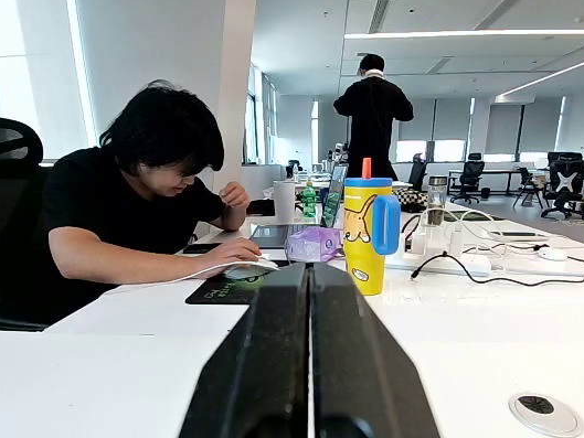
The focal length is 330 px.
Q1. Guess how far the spot at (390,203) is from the lens.
A1. Roughly 53.7 centimetres.

Q2. Please tell me the depth of the spot at (168,266) as seen from the camera.
A2. It's about 69.7 centimetres away.

Q3. Next: the spot at (192,314) or the spot at (137,108), which is closer to the camera?
A3. Pretty sure it's the spot at (192,314).

Q4. At what distance from the camera does the spot at (197,267) appear?
A4. Maybe 70.5 centimetres.

Q5. depth of the spot at (183,333)
A5. Roughly 47.2 centimetres from the viewpoint.

Q6. How far from the camera would you say the spot at (339,329) is?
A6. About 6.2 centimetres.

